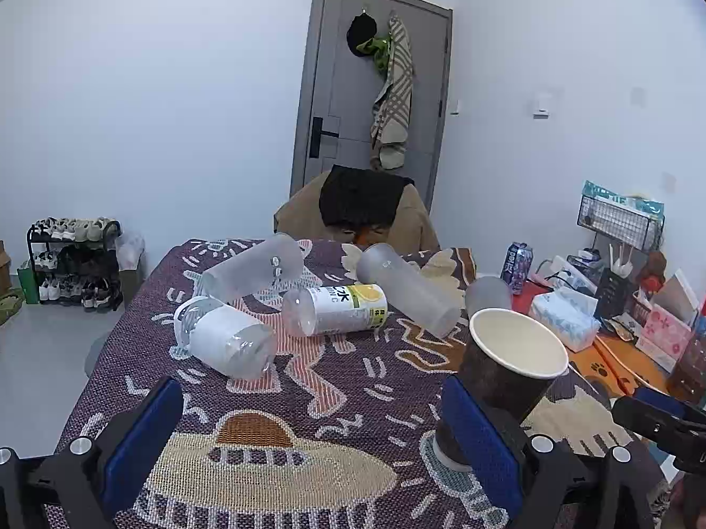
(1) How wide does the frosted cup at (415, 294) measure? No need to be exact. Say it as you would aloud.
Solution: Sixty-five millimetres
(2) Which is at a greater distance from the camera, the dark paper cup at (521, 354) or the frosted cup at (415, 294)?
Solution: The frosted cup
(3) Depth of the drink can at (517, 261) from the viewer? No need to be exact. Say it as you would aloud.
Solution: Six hundred twenty-one millimetres
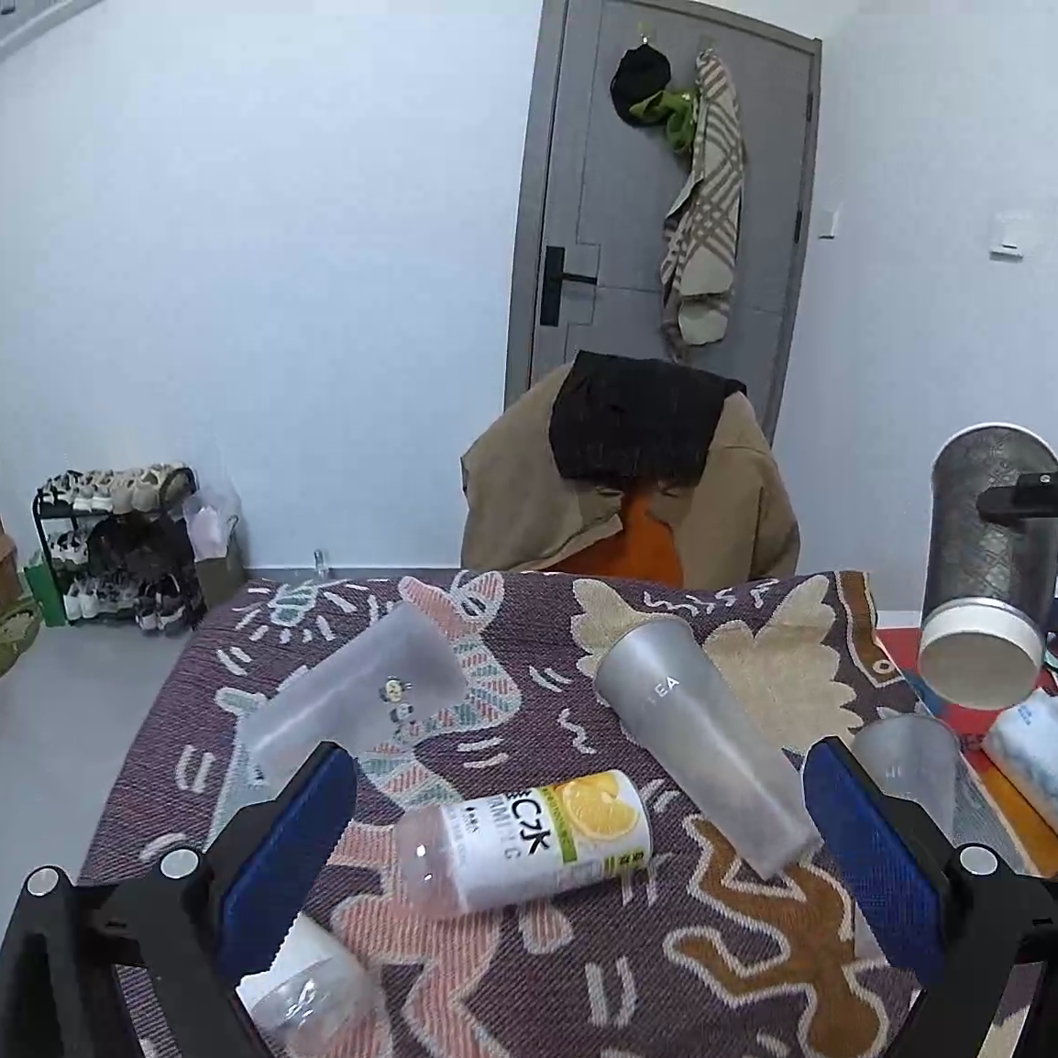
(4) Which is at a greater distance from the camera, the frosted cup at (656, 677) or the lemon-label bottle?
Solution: The frosted cup
